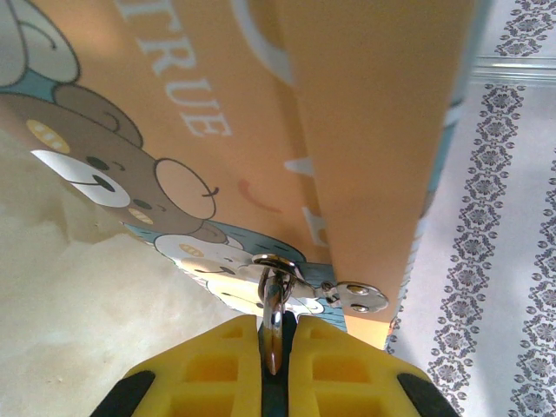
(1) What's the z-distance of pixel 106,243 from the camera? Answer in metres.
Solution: 0.104
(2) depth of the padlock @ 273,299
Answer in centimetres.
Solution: 7.6
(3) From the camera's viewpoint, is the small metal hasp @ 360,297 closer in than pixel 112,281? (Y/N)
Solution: Y
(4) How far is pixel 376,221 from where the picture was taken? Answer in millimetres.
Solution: 51
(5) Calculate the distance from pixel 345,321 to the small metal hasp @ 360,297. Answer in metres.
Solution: 0.031
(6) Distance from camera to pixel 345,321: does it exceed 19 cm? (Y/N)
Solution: N
